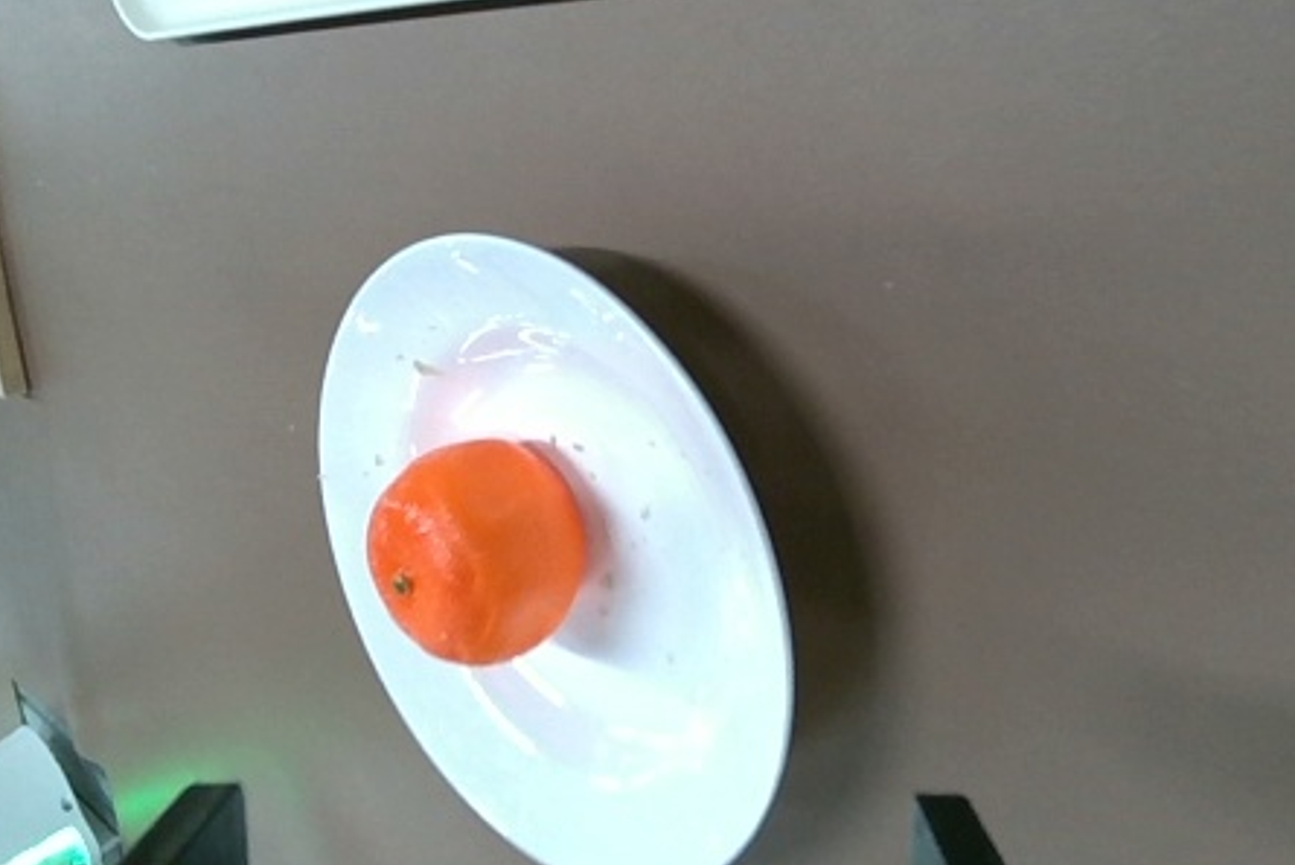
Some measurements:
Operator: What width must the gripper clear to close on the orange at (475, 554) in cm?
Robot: 7.1
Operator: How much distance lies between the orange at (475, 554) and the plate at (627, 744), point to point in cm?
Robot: 9.5
